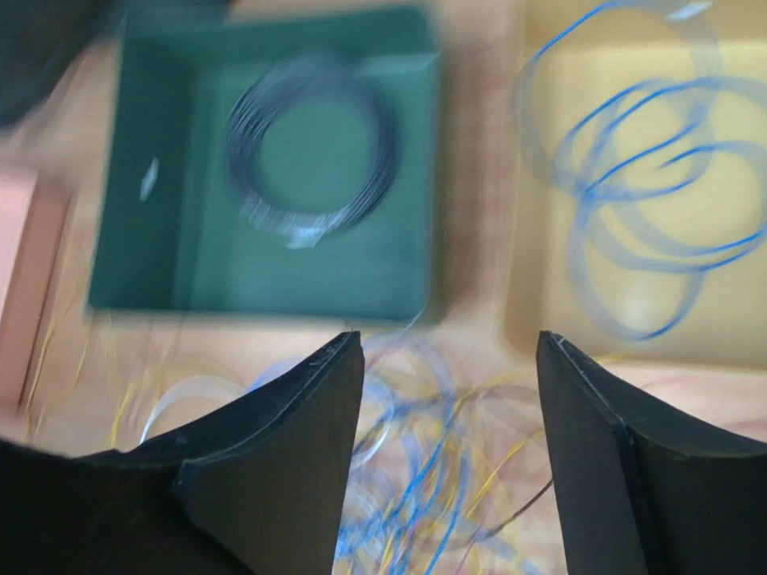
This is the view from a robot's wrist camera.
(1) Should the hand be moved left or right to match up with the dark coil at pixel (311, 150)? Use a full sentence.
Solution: To center on the dark coil at pixel (311, 150), the arm must translate left.
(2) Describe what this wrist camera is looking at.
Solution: Two dark gripper fingers point at a wooden-looking surface with a tangle of blue, yellow and other coloured strands on it. Beyond them are a green tray and a yellow tray, each with coiled or looped wire-like strands inside. Part of a pink object shows at the left edge, and much of the view is blurry.
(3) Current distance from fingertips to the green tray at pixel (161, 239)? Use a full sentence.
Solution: The green tray at pixel (161, 239) is located 27.2 centimeters from the end effector's fingertips.
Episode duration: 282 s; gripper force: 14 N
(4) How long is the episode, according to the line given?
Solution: 282 s
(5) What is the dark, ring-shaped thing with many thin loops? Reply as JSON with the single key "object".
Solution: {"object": "coil of dark wire or cable"}
